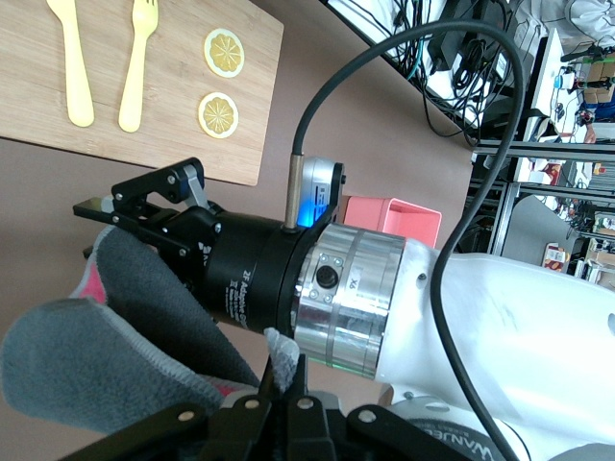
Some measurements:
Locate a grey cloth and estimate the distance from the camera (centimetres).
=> (x=106, y=356), 16 centimeters
